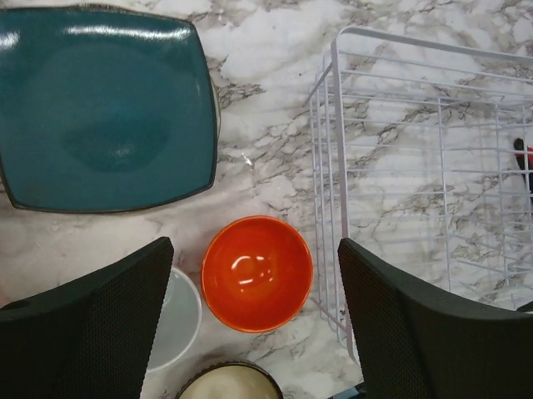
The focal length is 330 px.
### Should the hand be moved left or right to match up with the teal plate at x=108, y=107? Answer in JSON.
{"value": "left"}

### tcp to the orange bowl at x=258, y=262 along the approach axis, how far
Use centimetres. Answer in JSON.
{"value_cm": 9.2}

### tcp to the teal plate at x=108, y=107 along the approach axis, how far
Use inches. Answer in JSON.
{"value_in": 7.0}

